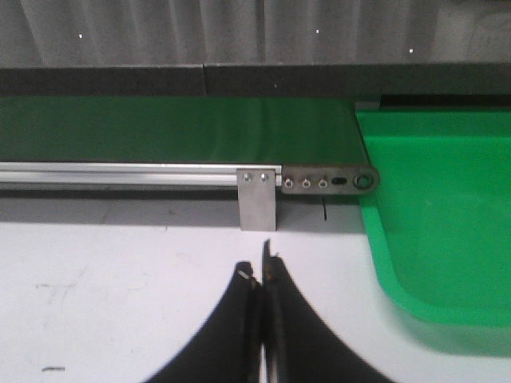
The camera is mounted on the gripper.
sideways alignment to the green tray near (437, 215) (mm):
right 171
forward reach from the jaw tips to the green tray near (437, 215) (mm):
246
